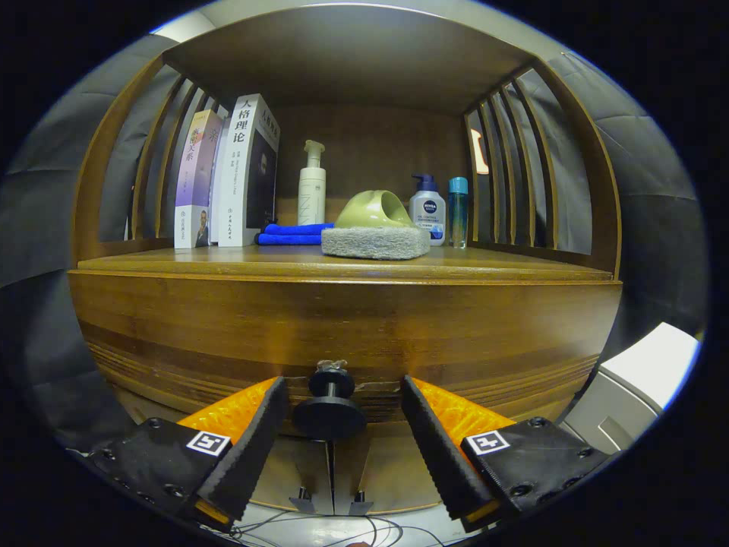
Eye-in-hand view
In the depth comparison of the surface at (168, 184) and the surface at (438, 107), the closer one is the surface at (168, 184).
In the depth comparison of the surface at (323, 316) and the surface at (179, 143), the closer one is the surface at (323, 316).
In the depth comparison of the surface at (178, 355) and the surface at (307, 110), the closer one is the surface at (178, 355).
